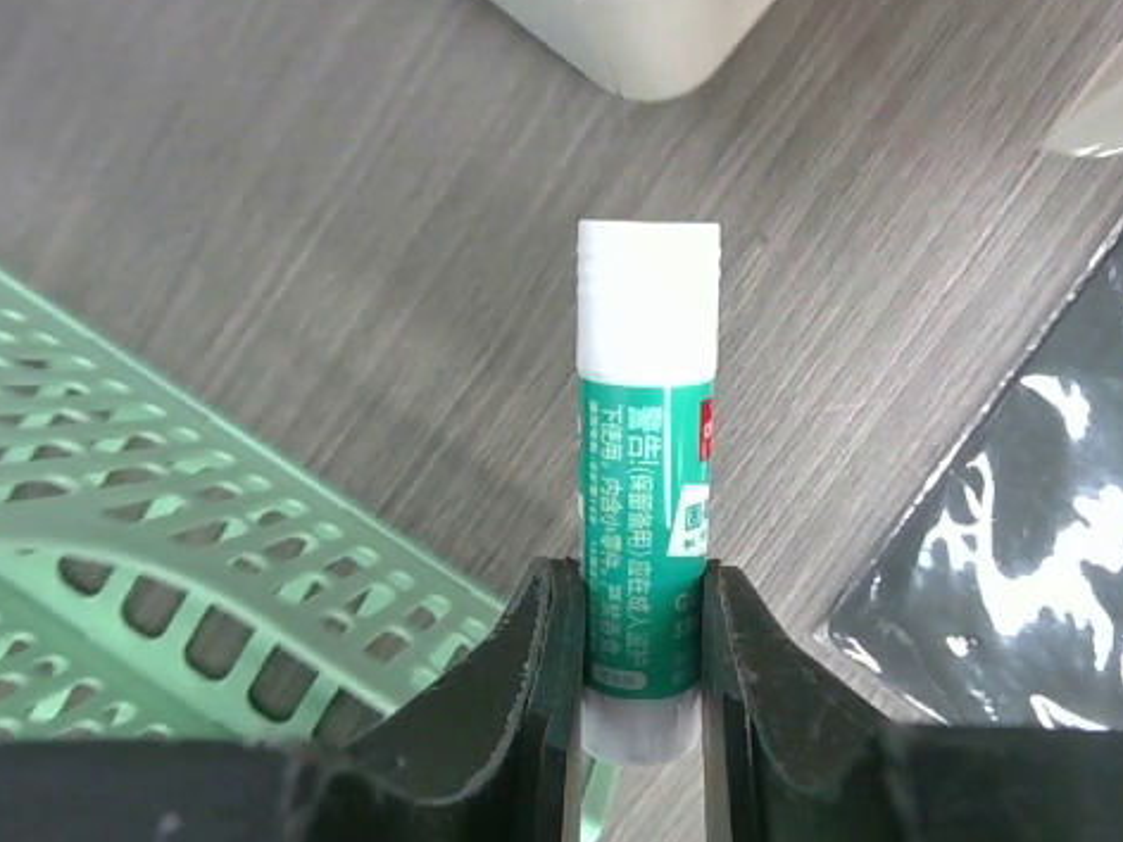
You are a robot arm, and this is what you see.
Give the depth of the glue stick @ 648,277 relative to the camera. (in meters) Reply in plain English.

Looking through the camera, the glue stick @ 648,277 is about 0.120 m away.

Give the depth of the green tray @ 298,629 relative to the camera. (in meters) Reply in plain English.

Looking through the camera, the green tray @ 298,629 is about 0.198 m away.

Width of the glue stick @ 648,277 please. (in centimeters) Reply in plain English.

A gripper closing on the glue stick @ 648,277 needs an opening of about 1.7 cm.

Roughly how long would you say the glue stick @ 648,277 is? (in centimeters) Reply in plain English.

Measured along its longest side, the glue stick @ 648,277 is about 7.6 cm.

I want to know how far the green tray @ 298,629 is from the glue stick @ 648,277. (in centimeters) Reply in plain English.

distance from the green tray @ 298,629 to the glue stick @ 648,277 is roughly 12.4 cm

